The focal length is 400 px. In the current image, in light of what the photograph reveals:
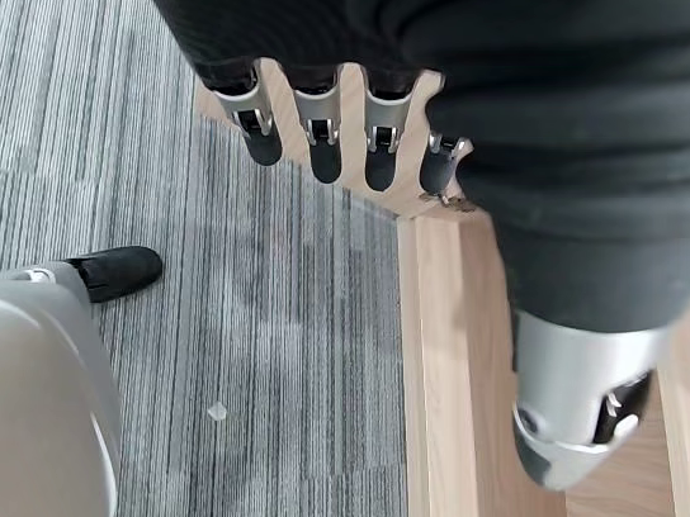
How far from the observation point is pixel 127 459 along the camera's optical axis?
1.736 feet

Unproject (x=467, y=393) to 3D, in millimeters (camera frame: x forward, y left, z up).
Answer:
(724, -228, -252)

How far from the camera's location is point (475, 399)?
0.728 meters

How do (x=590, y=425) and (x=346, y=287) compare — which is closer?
(x=590, y=425)

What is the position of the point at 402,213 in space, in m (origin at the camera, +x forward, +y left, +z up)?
(0.767, -0.111, 0.087)

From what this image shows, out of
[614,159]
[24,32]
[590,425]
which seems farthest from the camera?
[24,32]

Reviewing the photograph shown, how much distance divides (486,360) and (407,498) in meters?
0.294

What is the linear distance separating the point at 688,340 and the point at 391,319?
45.2 centimetres

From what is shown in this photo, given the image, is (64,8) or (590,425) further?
(64,8)

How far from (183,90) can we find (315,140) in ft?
2.007

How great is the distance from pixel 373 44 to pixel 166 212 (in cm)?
62.1

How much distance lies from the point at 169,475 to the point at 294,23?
0.635 meters

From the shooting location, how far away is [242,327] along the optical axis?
2.092 feet

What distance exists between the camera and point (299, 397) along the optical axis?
0.655m

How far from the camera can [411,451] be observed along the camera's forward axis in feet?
2.306

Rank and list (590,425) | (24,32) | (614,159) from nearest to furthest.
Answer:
(614,159) < (590,425) < (24,32)

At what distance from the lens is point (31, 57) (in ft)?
1.943

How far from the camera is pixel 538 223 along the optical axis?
54 millimetres

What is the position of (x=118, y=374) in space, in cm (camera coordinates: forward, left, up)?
(54.7, 31.2, -16.1)

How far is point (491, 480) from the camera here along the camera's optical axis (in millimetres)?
703

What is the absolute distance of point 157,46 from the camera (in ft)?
2.226

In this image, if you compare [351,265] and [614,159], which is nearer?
[614,159]

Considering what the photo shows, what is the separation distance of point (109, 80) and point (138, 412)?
19.65 inches
